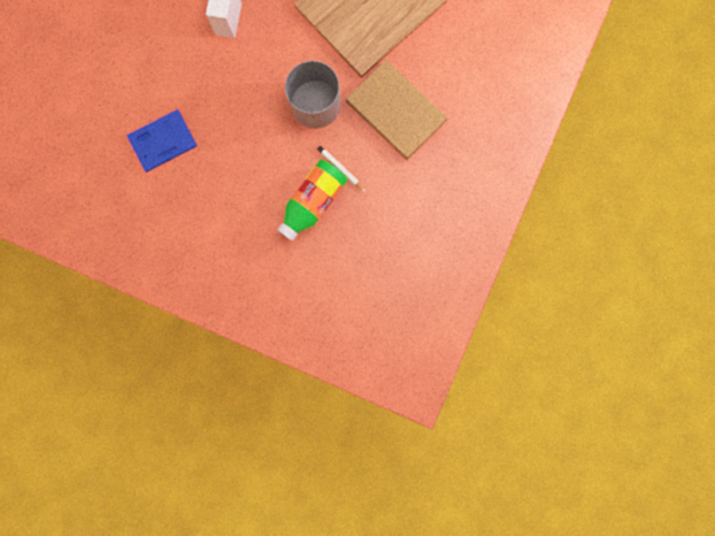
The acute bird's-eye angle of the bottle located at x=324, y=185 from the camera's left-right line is 54°.
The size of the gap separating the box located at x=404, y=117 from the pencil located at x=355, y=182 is 81 mm.
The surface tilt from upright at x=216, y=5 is 90°.
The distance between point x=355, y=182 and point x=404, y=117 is 131 mm.
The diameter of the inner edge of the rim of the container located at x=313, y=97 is 82 mm.
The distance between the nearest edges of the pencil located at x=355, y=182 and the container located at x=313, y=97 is 30 mm.
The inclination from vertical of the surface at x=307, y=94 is 90°.
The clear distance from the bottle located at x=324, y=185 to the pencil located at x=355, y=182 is 6 mm.
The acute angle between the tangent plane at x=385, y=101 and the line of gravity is 90°.
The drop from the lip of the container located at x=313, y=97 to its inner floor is 82 mm.
